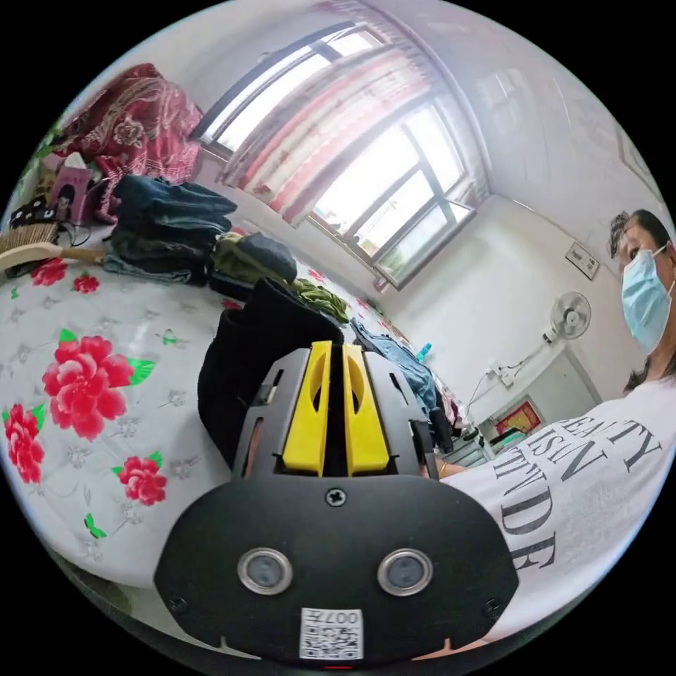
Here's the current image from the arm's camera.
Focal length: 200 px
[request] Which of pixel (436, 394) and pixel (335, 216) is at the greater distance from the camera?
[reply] Pixel (335, 216) sits farther back.
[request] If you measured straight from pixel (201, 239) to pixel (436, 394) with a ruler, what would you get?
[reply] Straight line: 1.54m.
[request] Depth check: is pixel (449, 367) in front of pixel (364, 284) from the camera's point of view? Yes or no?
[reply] Yes.
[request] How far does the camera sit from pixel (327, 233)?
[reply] 1.97m or so.
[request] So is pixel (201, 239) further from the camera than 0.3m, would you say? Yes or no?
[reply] Yes.
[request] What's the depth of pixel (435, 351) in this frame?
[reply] Pixel (435, 351) sits about 2.40m away.
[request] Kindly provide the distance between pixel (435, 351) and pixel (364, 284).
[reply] ~1.31m
